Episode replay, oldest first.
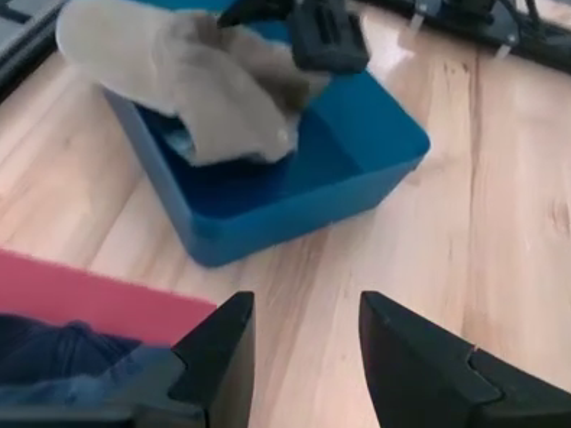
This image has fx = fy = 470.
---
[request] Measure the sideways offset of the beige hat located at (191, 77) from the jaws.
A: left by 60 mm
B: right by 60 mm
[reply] A
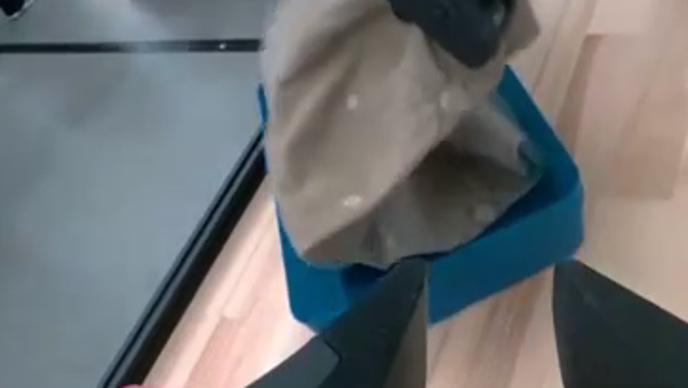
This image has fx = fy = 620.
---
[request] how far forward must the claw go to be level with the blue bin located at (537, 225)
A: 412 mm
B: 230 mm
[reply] B
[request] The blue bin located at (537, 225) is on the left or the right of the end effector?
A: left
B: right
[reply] B
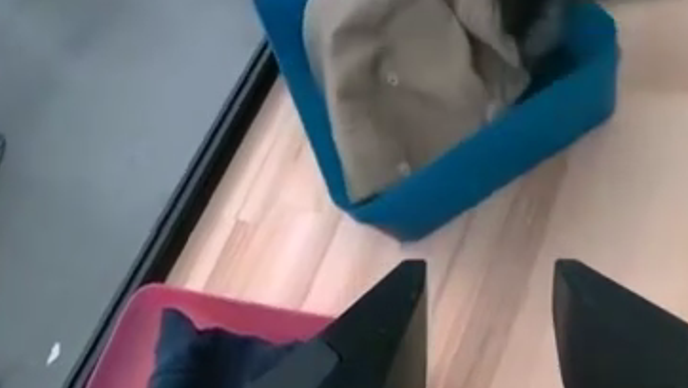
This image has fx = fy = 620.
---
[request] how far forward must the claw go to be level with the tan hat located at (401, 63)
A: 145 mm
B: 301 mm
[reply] B
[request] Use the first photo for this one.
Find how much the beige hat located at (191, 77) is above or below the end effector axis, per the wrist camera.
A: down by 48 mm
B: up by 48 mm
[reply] B
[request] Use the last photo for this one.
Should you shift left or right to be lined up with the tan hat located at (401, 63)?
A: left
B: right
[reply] A
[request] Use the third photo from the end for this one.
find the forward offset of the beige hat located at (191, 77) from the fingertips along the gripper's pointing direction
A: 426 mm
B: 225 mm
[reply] B
